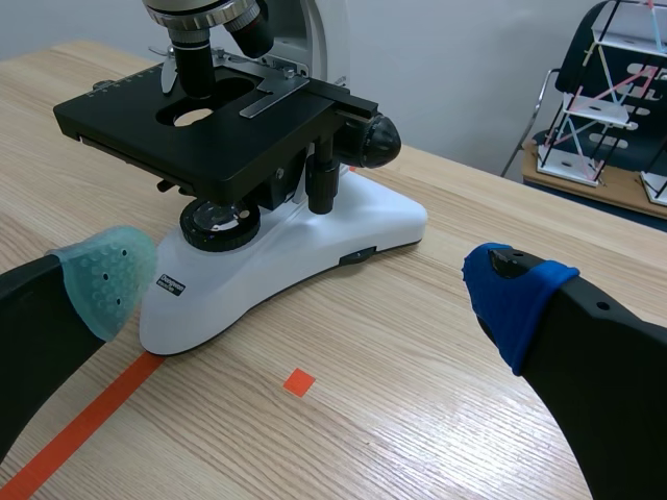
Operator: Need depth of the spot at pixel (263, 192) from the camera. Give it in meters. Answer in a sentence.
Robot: The range from the camera to the spot at pixel (263, 192) is 0.350 m.
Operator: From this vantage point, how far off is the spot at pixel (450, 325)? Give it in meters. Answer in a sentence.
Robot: Measured from the camera, the spot at pixel (450, 325) is 0.383 m away.
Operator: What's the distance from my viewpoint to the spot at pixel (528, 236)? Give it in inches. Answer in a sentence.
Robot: In camera coordinates, the spot at pixel (528, 236) has a depth of 19.0 in.
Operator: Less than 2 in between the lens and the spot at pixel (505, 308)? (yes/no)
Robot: no
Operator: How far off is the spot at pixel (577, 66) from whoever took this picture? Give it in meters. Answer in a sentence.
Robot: In this image, the depth of the spot at pixel (577, 66) is roughly 1.074 m.
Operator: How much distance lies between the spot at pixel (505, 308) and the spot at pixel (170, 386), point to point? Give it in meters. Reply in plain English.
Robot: Straight-line distance, the spot at pixel (505, 308) to the spot at pixel (170, 386): 0.296 m.
